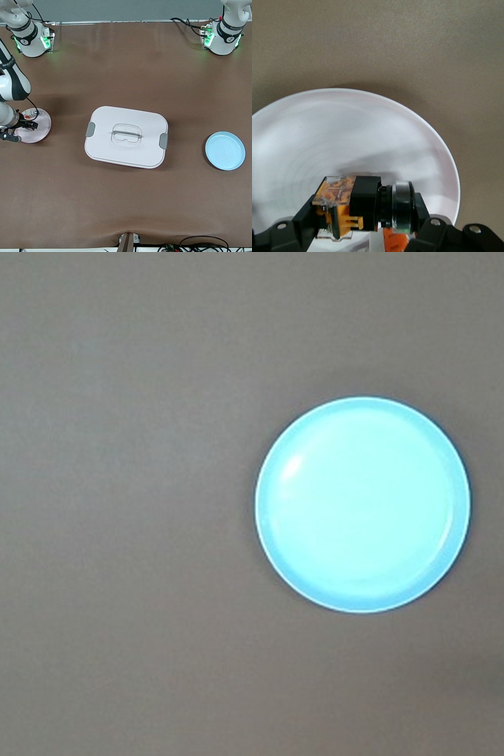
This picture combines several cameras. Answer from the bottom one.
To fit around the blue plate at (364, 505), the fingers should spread 18.8 centimeters.
